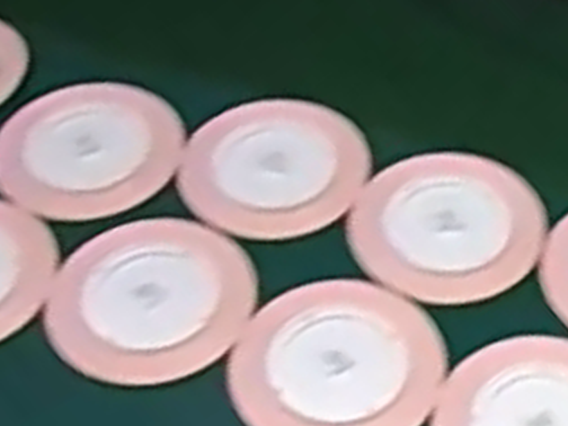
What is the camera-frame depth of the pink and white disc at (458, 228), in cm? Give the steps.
Edge pixels: (345, 228), (546, 228)
Physical size across the view ≈ 10.8 cm
Apparent size = 546 − 345 = 201 px
Focal length ≈ 1290 px
Depth = focal length × physical size ÷ apparent size = 1290 × 10.8 ÷ 201 = 69.3 cm
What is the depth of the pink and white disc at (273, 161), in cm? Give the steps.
Edge pixels: (177, 170), (372, 170)
Physical size across the view ≈ 10.7 cm
Apparent size = 372 − 177 = 195 px
Depth = focal length × physical size ÷ apparent size = 1290 × 10.7 ÷ 195 = 70.8 cm
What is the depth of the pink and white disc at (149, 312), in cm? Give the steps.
Edge pixels: (45, 303), (257, 301)
Physical size across the view ≈ 10.8 cm
Apparent size = √((257 − 45)² + (303 − 301)²) = 212 px
Depth = focal length × physical size ÷ apparent size = 1290 × 10.8 ÷ 212 = 65.7 cm
